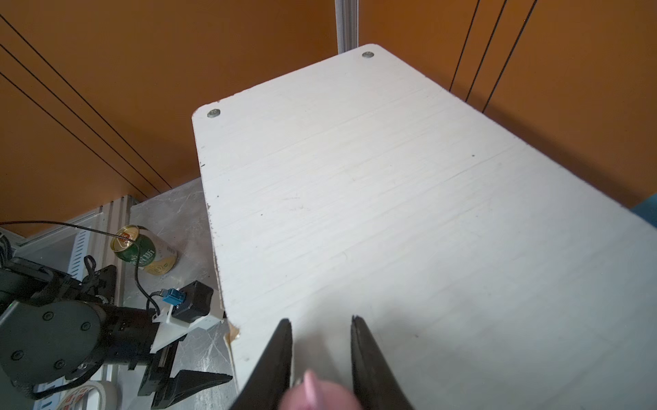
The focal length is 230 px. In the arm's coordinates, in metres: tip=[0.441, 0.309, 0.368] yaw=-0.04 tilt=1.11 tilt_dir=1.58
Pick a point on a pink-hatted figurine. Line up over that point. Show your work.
Pink-hatted figurine: at (313, 388)
Spot straight below the gripper: (324, 334)
Error right in the image ≈ 0.002 m
Error up in the image ≈ -0.017 m
Image right, in the arm's axes = (cos(yaw), sin(yaw)) = (cos(-0.04), sin(-0.04)) = (0.999, -0.040)
Image up, in the arm's axes = (-sin(yaw), cos(yaw)) = (0.040, 0.999)
Move = error right × image right + error up × image up = 0.002 × (0.999, -0.040) + (-0.017) × (0.040, 0.999) = (0.001, -0.017) m
New position = tip + move = (0.441, 0.309) + (0.001, -0.017) = (0.442, 0.292) m
Distance to move = √(0.001² + (-0.017)²) = 0.017 m
Lined up before moving (within 0.02 m)? 0.017 < 0.02, so yes
